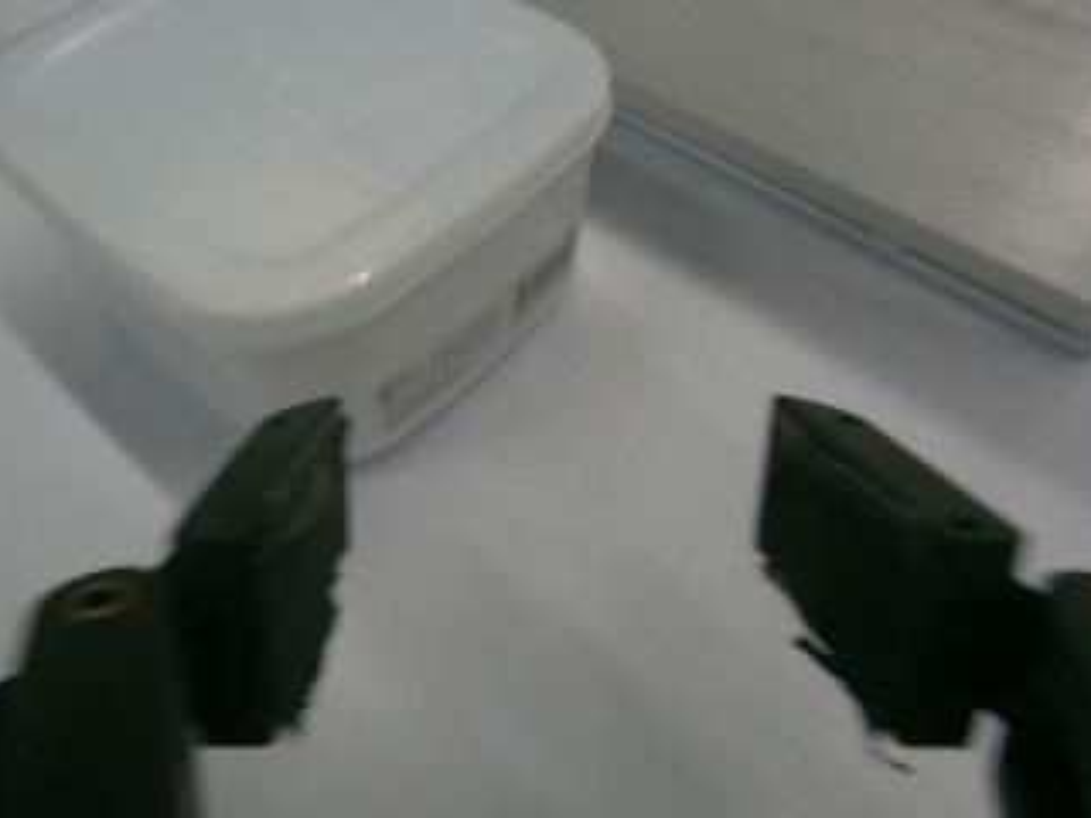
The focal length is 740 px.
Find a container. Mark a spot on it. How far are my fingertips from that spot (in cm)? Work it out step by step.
Where the fingertips would meet: pixel (551, 451), depth ≈ 11.2 cm
Container: pixel (397, 219), depth ≈ 13.4 cm
Forward = object depth − fingertip depth = 13.4 − 11.2 = 2.2 cm
Right of the fingertips ≈ -2.6 cm
Down from the fingertips ≈ -4.1 cm
Distance = √(forward² + right² + down²) = √(2.2² + (-2.6)² + (-4.1)²) = 5.3 cm
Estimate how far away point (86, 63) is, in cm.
16.9
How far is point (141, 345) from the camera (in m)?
0.206
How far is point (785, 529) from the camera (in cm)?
9.1
